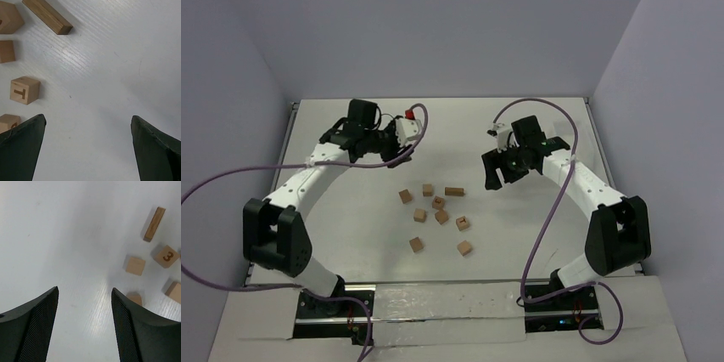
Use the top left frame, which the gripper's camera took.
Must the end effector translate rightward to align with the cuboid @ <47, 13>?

no

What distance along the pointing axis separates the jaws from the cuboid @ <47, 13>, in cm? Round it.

13 centimeters

